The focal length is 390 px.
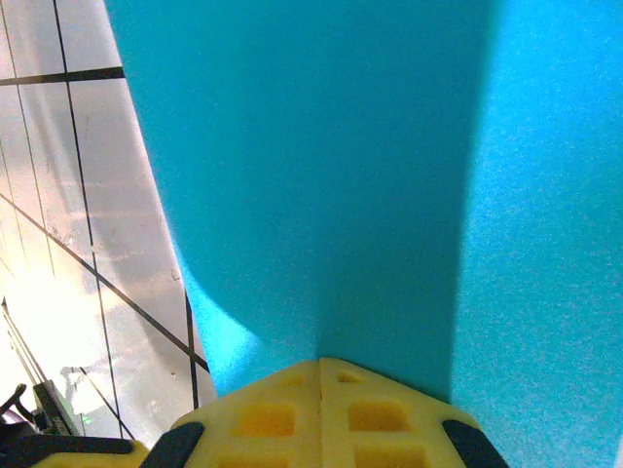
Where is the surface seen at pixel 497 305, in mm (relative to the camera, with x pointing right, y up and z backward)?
(30, -11, -62)

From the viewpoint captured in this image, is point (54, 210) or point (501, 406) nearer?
point (501, 406)

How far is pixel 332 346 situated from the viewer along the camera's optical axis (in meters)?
0.086

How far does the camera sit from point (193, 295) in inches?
4.83

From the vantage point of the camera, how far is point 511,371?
6.4 centimetres

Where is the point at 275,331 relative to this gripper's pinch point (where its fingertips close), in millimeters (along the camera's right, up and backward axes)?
(-11, 11, -5)

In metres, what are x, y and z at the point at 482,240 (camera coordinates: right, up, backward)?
(0.027, 0.000, -0.060)

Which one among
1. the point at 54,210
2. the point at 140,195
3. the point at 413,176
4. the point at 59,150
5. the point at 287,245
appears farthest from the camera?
the point at 54,210

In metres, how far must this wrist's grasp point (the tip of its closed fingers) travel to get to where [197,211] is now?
0.056

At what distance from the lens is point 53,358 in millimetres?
366

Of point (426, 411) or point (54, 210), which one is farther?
point (54, 210)

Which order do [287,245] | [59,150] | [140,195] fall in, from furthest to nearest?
[59,150] > [140,195] > [287,245]

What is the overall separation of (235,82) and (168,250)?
0.260 ft

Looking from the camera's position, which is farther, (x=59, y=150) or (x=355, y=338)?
(x=59, y=150)

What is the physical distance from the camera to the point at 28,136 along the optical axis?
251 mm

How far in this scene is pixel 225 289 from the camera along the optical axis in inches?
4.27

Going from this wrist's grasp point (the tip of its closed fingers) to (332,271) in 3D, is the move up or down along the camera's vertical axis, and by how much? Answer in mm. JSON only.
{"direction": "up", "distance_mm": 28}

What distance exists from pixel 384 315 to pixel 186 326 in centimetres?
9.4

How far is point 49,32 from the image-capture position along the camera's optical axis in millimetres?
181

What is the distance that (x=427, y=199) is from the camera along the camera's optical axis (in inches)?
2.45

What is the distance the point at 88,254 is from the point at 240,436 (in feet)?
0.630

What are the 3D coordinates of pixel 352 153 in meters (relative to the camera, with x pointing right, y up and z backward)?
(0.007, 0.015, -0.068)

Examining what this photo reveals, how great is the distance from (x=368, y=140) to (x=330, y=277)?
0.029m

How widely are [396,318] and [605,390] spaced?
3.3cm

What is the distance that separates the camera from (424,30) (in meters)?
0.054

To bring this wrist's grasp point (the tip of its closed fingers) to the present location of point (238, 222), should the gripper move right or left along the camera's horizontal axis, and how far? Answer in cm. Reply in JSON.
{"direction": "left", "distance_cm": 2.0}

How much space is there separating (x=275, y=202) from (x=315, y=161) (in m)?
0.016
